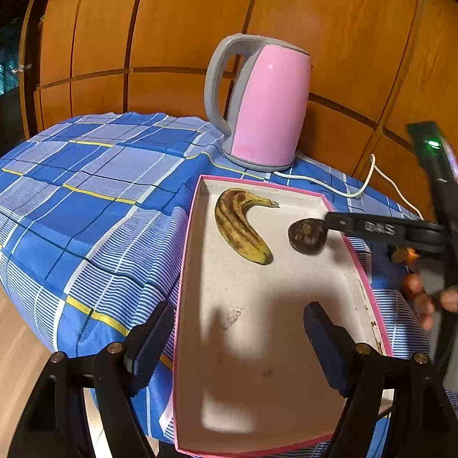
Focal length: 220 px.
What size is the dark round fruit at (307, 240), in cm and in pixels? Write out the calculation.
Physical span: about 4.2 cm
Edges: (307, 218), (307, 254)
Apparent span = 254 - 218 = 36 px
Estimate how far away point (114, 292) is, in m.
0.166
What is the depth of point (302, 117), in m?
0.322
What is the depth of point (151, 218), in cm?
24.4
